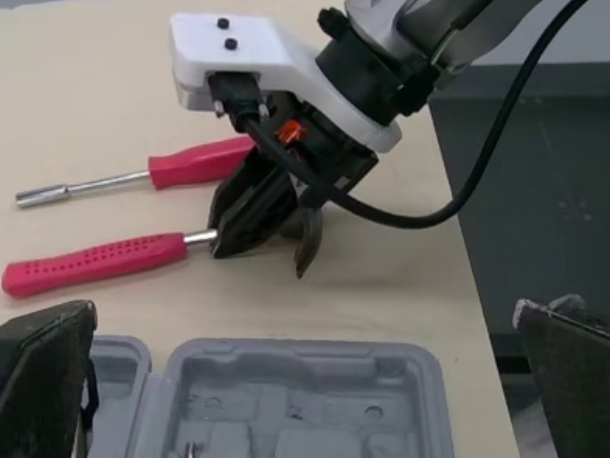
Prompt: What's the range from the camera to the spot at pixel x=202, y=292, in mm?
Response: 313 mm

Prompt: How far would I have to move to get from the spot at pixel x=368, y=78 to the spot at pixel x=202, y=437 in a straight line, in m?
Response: 0.167 m

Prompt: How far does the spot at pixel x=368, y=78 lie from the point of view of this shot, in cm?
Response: 27.2 cm

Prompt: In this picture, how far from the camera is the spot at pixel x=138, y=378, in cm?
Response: 26.0 cm

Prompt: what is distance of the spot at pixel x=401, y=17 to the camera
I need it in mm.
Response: 261 mm

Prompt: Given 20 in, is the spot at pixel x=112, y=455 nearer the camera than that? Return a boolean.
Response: True

